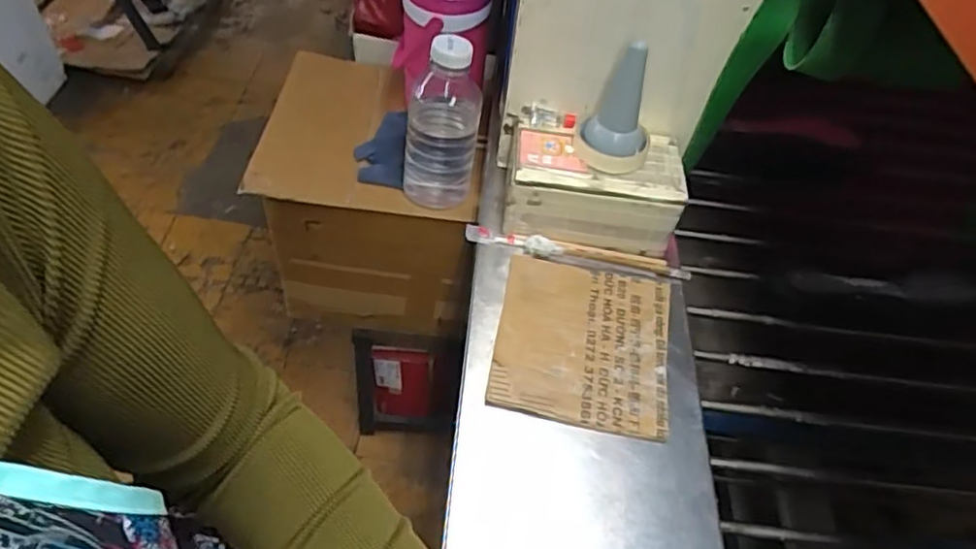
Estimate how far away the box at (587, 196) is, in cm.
75.5
